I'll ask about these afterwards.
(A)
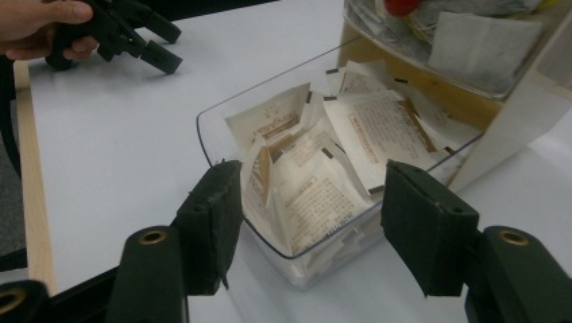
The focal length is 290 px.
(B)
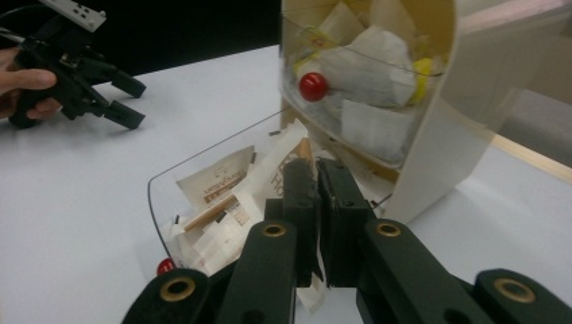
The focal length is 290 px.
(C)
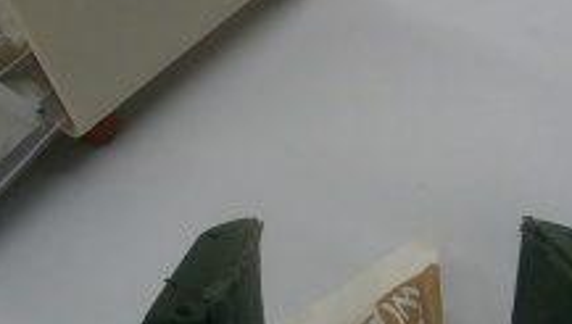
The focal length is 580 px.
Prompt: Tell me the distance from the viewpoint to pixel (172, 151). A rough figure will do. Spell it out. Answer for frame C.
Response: twenty-one centimetres

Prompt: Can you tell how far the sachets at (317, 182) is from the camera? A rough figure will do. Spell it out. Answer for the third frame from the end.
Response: seventeen centimetres

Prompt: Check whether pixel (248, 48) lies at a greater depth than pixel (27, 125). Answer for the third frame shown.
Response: yes

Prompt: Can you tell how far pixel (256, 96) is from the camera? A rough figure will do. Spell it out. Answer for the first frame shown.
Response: twenty-one centimetres

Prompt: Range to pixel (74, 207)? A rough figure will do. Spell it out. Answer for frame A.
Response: twenty-one centimetres

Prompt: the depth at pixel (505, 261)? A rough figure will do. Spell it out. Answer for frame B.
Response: twenty-five centimetres

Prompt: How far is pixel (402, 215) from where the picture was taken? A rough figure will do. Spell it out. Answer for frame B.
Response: twenty-two centimetres

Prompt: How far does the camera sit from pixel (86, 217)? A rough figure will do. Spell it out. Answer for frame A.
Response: twenty-one centimetres

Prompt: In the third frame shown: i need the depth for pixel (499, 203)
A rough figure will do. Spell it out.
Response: eighteen centimetres

